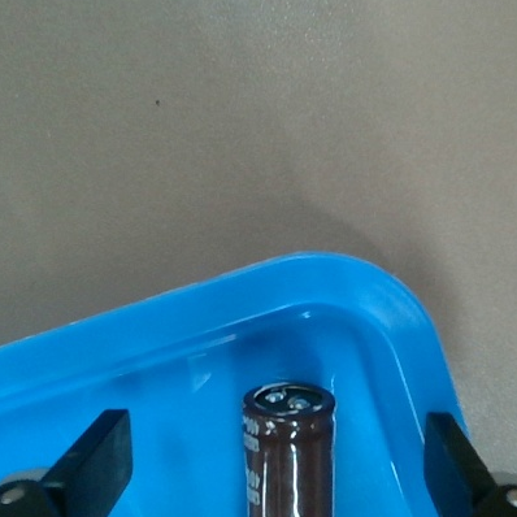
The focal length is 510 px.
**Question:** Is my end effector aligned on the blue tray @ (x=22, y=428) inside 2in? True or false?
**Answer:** False.

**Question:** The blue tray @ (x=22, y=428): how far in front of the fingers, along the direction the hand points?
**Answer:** Approximately 0.5in.

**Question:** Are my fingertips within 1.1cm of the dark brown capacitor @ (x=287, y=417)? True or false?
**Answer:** False.

